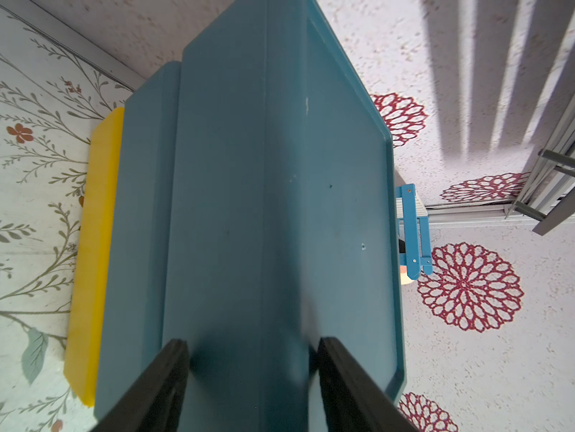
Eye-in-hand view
[request] Does the yellow board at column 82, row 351 appear on the left or right relative to the tool tip? Answer in JSON.
[reply] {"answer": "left"}
[request] Up or down, going by the wrist camera, to point the end effector at the yellow board? Answer in JSON.
[reply] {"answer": "down"}
[request] Distance the end effector must still advance to draw even with the yellow board? In inches, please. Answer in JSON.
[reply] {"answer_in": 1.9}
